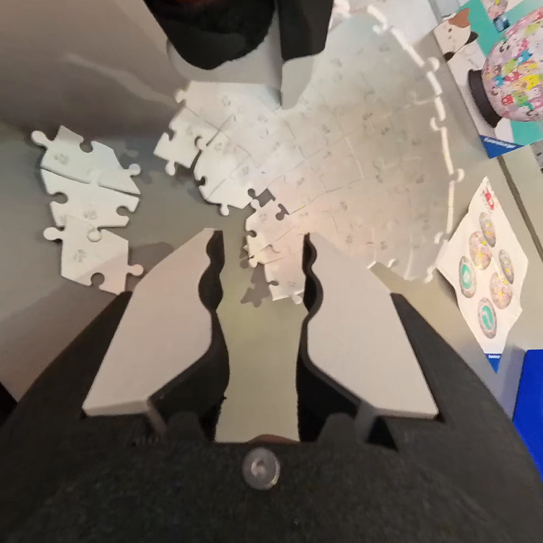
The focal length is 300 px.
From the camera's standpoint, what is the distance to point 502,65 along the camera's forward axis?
0.367m

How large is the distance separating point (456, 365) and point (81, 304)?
0.141 m

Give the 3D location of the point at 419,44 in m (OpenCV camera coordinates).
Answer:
(0.180, -0.279, 0.362)

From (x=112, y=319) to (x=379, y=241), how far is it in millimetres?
141

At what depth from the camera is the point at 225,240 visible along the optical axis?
177mm

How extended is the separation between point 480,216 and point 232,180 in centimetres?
35.1

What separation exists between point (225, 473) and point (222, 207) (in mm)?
145

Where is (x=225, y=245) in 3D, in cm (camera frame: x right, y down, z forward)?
(-2.7, -1.6, 17.7)

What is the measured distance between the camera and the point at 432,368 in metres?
0.072

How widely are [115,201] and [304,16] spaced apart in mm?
111

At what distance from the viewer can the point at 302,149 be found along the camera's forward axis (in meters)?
0.182

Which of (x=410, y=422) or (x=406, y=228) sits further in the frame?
(x=406, y=228)

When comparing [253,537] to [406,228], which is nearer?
[253,537]

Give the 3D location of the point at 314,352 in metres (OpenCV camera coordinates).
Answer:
(0.010, 0.019, 0.075)

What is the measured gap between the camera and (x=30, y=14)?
0.134 m

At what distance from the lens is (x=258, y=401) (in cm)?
17.5

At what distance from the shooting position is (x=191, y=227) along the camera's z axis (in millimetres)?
166

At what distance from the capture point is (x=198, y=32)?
87mm

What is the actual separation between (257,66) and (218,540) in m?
0.143

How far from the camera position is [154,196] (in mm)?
157
